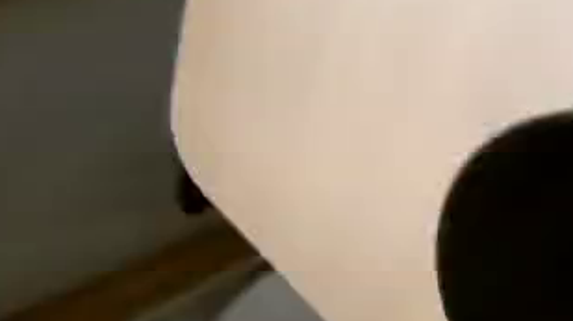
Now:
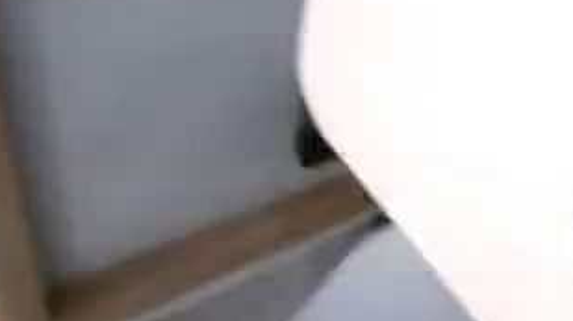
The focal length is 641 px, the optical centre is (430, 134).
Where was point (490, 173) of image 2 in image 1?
[371, 208]
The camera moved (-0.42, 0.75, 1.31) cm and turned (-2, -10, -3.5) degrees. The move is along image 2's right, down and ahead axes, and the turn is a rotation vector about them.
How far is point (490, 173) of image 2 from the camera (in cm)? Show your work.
Same point in image 1: (371, 208)
Lens distortion: small
Without the rotation = (371, 208) rotated by (2, 10, 3.5) degrees = (479, 185)
Shift in y = 185 − 173 = 12 px
Pixels from centre = 185 − 134 = 51 px
Depth = (focal length × move down − pixels from centre × move ahead) ÷ shift = (641 × 0.75 − 51 × 1.31) ÷ 12 = (480.75 − 66.81) ÷ 12 = 413.94 ÷ 12 = 34.5 cm
